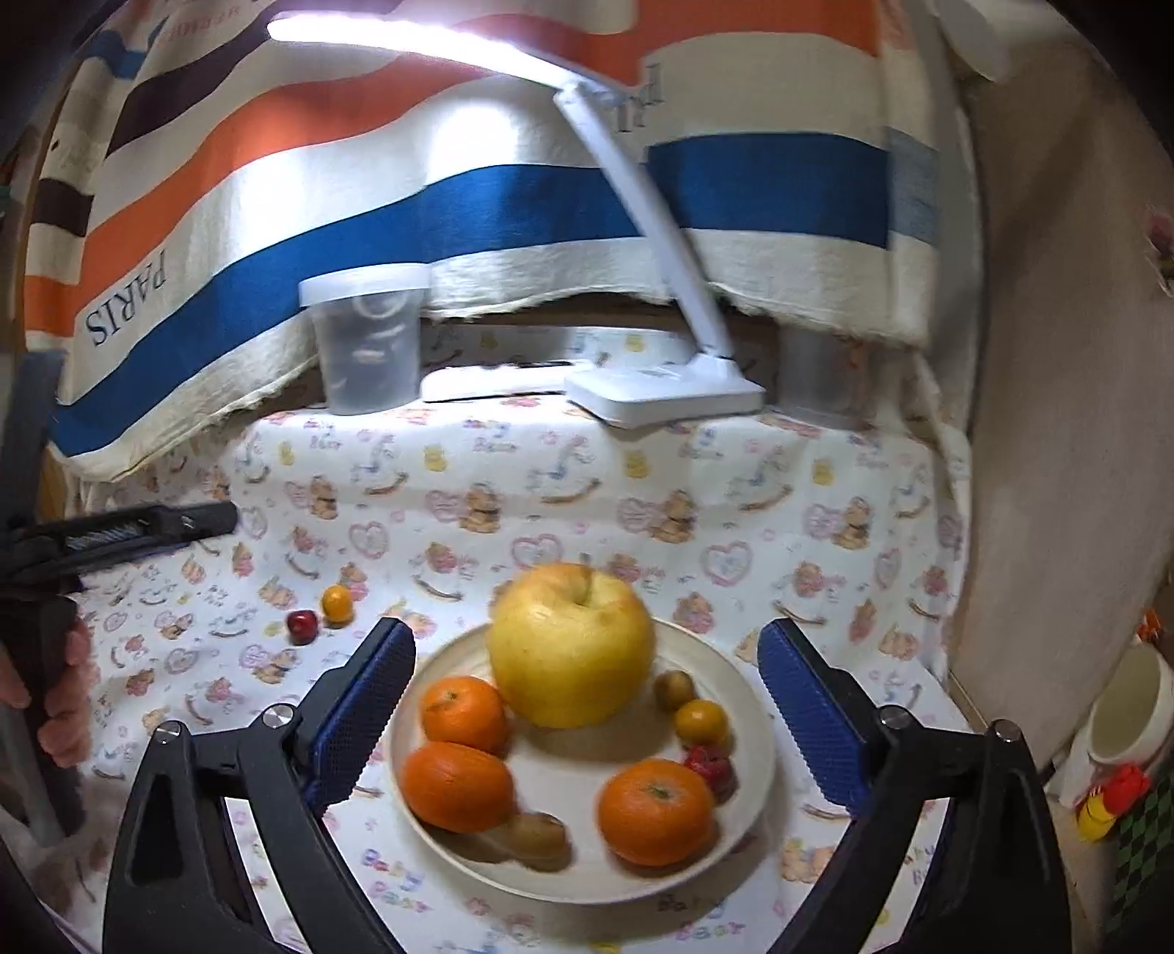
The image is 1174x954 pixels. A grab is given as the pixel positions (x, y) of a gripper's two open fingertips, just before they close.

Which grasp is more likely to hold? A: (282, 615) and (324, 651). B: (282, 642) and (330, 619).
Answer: A

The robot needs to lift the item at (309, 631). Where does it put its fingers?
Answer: [[295, 658], [313, 605]]

